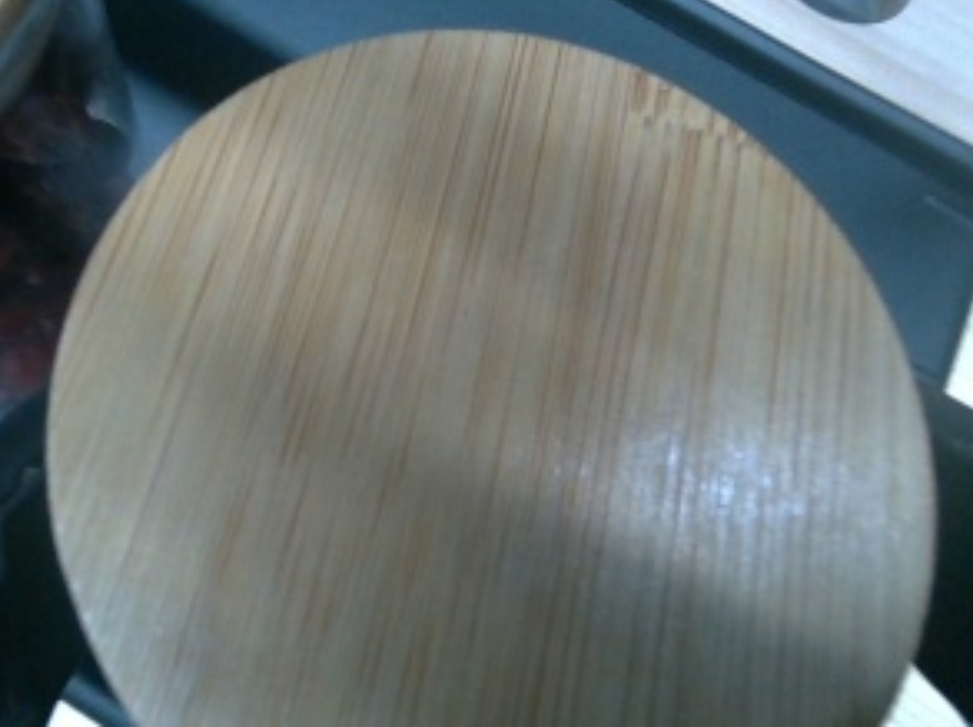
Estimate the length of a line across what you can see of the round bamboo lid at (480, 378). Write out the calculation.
Physical size ≈ 6.2 cm
Endpoints: (54, 378), (911, 378)
Size in the image = 911 − 54 = 857 px
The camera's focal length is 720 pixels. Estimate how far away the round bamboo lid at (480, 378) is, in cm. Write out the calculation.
Depth = focal length × physical size / size in the image = 720 × 6.2 / 857 = 5.2 cm
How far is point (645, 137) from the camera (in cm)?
6.3
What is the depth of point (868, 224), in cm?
17.3
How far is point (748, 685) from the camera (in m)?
0.050
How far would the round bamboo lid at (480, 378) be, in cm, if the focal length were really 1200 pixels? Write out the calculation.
Depth = focal length × physical size / size in the image = 1200 × 6.2 / 857 = 8.7 cm
